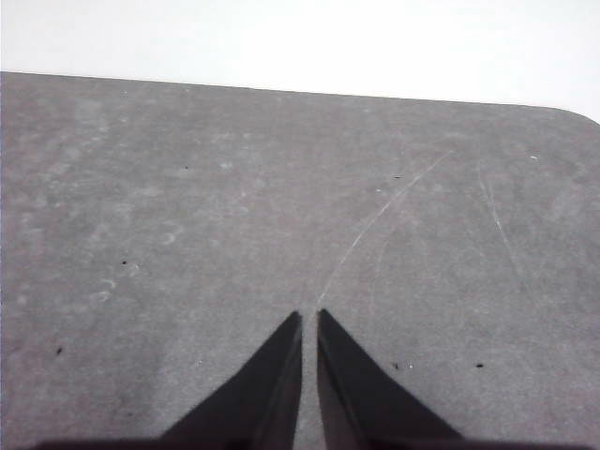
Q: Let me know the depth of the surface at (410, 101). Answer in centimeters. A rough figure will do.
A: roughly 70 centimeters
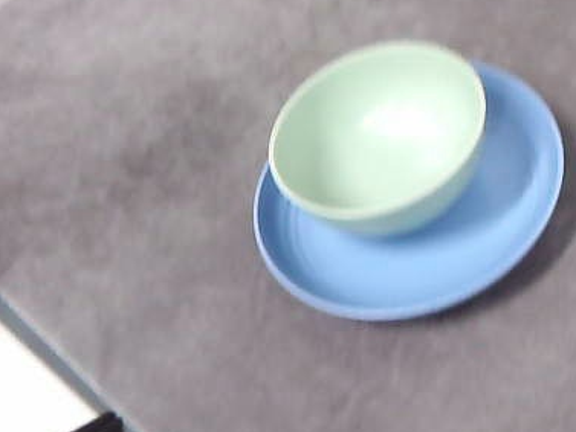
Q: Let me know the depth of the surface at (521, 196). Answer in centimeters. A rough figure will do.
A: roughly 41 centimeters
